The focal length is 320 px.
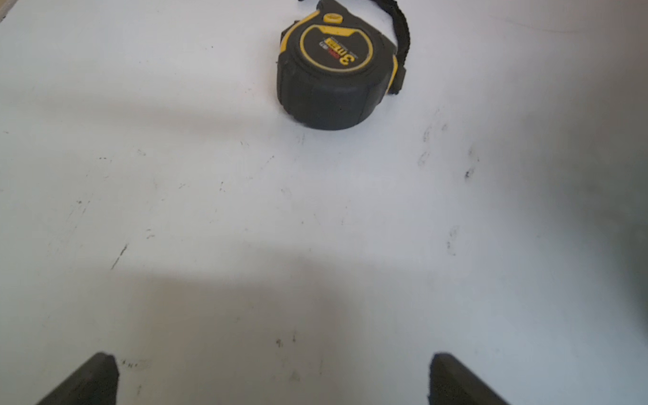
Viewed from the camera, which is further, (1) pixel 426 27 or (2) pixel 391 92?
(1) pixel 426 27

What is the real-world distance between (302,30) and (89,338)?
0.561 ft

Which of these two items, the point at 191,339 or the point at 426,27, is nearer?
the point at 191,339

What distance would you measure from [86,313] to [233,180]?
0.09 m

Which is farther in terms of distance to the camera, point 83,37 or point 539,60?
point 539,60

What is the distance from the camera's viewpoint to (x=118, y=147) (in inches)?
6.33

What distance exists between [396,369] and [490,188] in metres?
0.10

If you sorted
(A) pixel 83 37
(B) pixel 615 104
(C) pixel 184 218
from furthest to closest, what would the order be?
(B) pixel 615 104 → (A) pixel 83 37 → (C) pixel 184 218

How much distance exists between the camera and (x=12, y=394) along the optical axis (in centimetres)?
10.9

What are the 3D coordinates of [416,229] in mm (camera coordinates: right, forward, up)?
(44, 166, -12)

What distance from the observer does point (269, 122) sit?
0.597 ft

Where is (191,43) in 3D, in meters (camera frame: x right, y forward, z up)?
(-0.091, 0.202, 0.101)

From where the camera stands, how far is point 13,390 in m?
0.11

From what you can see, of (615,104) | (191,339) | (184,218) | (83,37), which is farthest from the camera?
(615,104)

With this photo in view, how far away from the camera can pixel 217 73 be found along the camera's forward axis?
19.4 cm

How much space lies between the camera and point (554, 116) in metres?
0.21

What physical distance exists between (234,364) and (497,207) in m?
0.15

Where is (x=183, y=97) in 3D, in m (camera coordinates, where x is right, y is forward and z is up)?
(-0.086, 0.182, 0.060)

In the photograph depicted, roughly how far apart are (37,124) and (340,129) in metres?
0.17

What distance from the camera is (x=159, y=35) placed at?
0.665 feet

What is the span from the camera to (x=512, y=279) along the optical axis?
6.39 inches

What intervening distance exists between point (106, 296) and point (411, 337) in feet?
0.44

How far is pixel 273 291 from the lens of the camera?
142 millimetres
